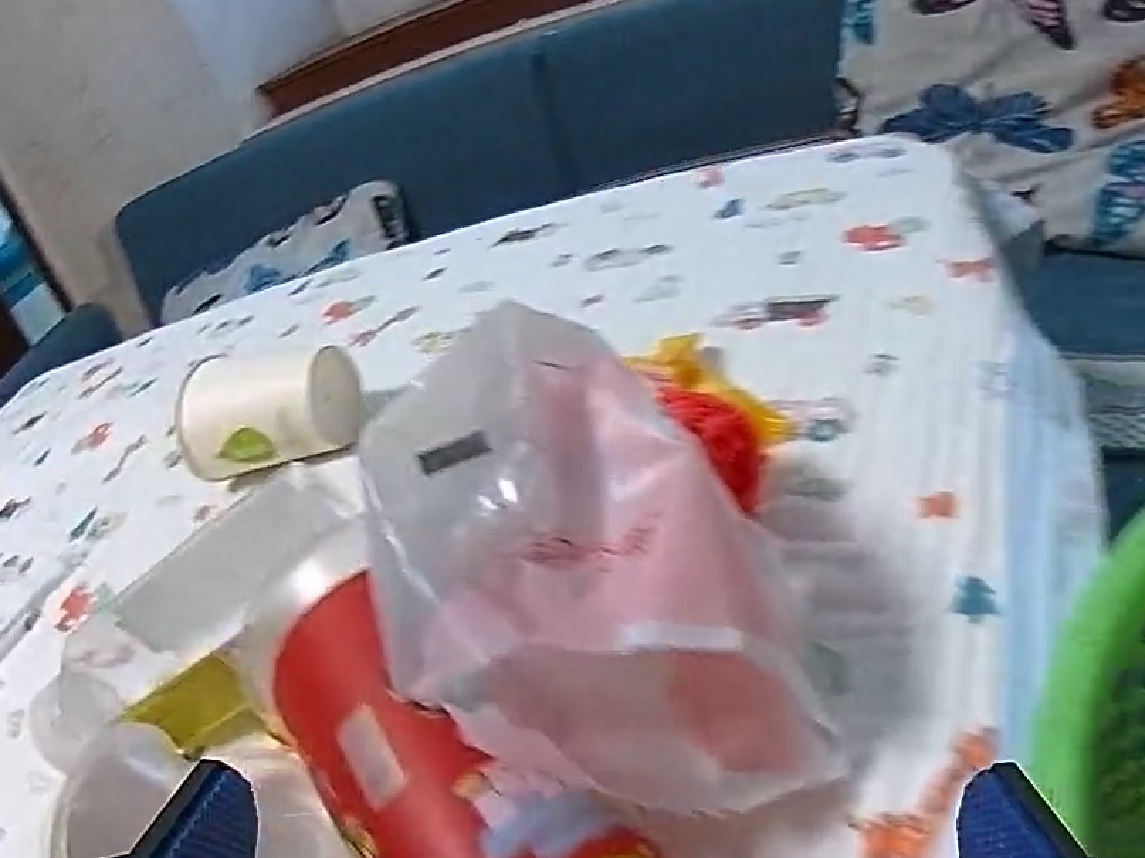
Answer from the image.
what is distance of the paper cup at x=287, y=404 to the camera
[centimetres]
40.5 centimetres
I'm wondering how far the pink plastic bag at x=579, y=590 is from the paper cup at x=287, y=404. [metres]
0.287 metres
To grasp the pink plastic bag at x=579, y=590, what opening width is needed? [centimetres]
7.1 centimetres
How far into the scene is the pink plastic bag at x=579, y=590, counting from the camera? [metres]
0.171 metres
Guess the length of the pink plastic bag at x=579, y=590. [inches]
4.5 inches
